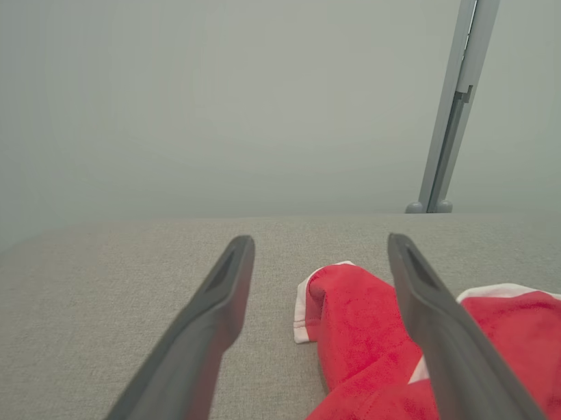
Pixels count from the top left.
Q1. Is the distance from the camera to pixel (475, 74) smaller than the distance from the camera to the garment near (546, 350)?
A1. No.

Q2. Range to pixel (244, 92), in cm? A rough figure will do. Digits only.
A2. 64

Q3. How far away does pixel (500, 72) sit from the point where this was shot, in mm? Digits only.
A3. 617

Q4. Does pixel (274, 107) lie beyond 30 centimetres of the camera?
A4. Yes.

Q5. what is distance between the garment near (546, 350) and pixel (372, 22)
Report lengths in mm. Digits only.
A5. 579

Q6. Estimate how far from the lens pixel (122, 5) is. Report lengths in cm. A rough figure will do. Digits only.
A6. 57

